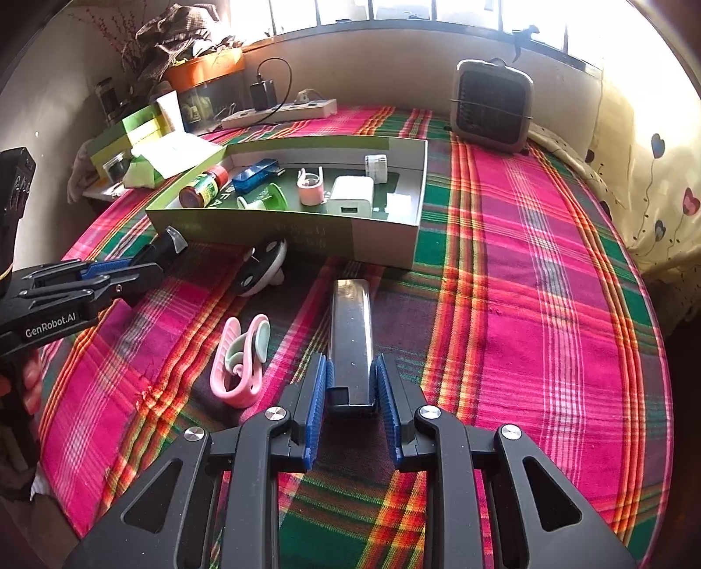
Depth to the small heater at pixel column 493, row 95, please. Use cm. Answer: Roughly 25.0 cm.
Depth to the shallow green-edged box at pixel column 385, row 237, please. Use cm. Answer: Roughly 15.3 cm.
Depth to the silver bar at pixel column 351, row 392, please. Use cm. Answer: Roughly 11.0 cm.
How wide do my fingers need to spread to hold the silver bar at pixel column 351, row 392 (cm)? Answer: Roughly 2.0 cm.
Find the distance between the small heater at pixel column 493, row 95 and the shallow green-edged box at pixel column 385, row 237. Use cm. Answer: Roughly 30.8 cm.
